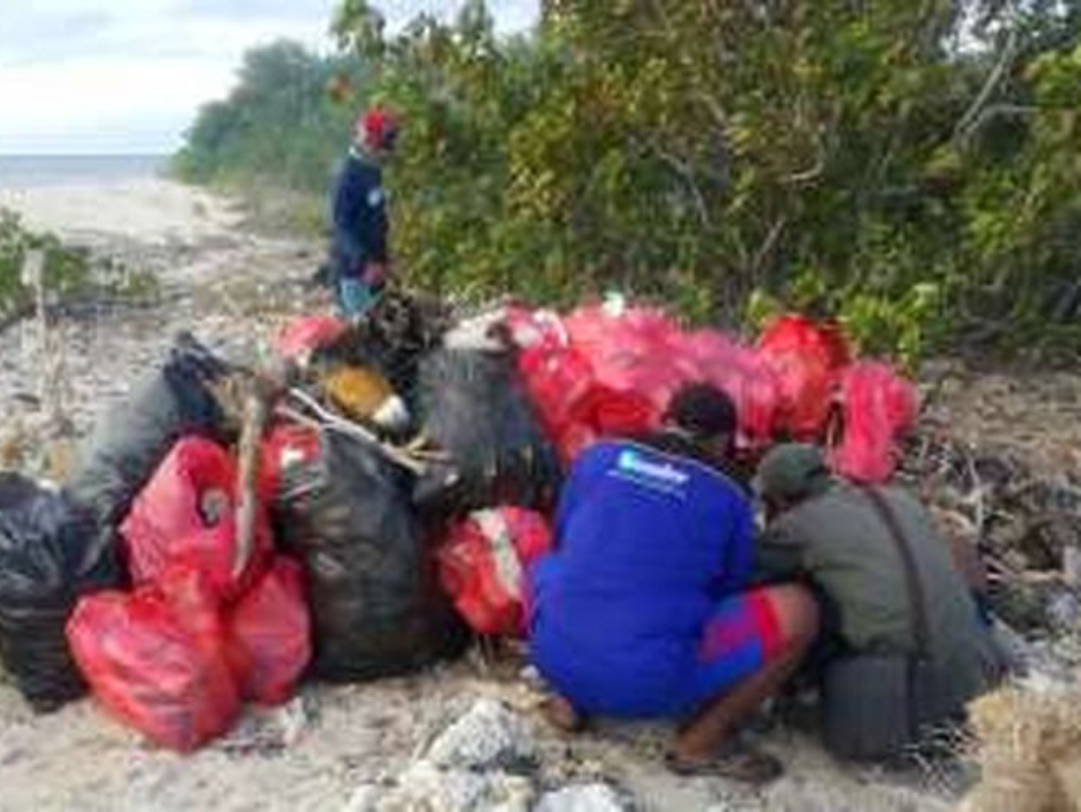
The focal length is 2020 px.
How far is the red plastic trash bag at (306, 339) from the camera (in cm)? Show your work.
Edge pixels: (279, 353), (341, 317)
Physical size ≈ 25.4 cm
Size in pixels = √((341 - 279)² + (353 - 317)²) = 72 px
Depth = focal length × physical size / size in pixels = 2020 × 25.4 / 72 = 712.6 cm
